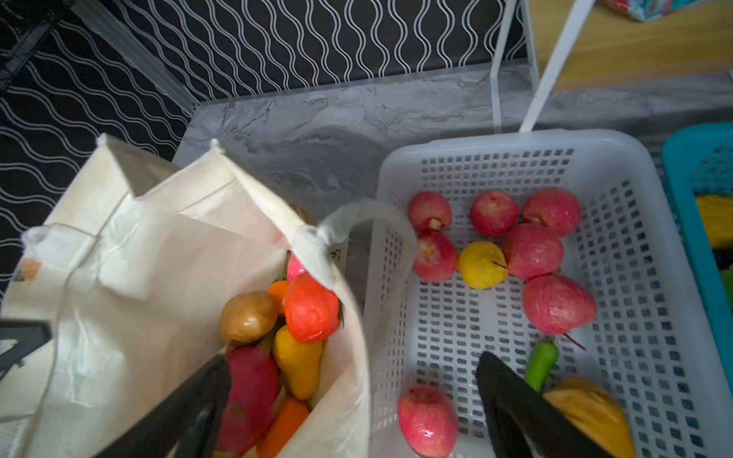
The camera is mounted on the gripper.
Please determine the vector pointing from the gripper's fingertips to the yellow pear, with components in cm along the camera axes (x right, y down, z forward).
=> (-7.0, 10.9, 21.2)
